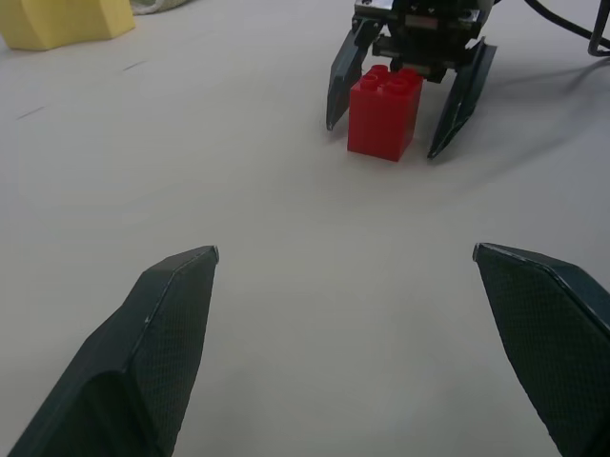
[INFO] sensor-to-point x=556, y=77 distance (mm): 283
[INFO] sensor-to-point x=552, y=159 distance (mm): 207
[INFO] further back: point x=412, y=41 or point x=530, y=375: point x=412, y=41
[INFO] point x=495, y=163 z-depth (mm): 207
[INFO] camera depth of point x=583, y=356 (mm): 64
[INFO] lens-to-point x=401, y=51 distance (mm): 235
